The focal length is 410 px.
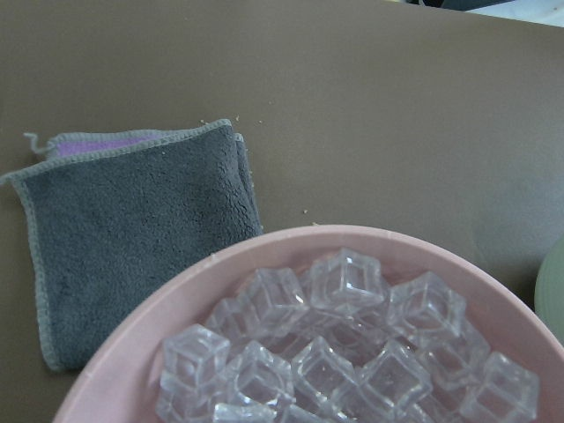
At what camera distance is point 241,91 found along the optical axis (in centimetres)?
28.3

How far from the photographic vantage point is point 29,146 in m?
0.248

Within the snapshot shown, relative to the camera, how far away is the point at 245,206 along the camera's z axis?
240 millimetres

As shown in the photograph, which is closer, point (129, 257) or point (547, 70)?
point (129, 257)

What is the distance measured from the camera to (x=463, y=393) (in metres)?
0.170

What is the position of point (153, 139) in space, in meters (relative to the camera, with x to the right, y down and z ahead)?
(-0.080, -0.043, 0.251)

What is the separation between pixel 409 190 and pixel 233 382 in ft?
0.575

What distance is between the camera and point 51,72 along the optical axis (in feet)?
0.871

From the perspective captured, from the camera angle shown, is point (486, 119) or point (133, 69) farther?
point (486, 119)

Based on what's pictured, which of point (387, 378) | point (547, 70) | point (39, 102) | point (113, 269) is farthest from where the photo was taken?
point (547, 70)

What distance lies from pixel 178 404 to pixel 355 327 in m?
0.080

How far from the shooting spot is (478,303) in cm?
16.2

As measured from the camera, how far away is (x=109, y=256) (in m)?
0.226

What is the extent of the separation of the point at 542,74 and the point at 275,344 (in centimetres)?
31.3

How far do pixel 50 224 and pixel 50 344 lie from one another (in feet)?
0.214

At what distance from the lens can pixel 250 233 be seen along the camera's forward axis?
23.6 cm

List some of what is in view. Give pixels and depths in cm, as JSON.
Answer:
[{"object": "pink bowl", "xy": [142, 352], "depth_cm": 15.4}, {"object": "grey cloth", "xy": [132, 229], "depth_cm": 23.2}]

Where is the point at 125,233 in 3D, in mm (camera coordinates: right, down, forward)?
(-89, 13, 231)
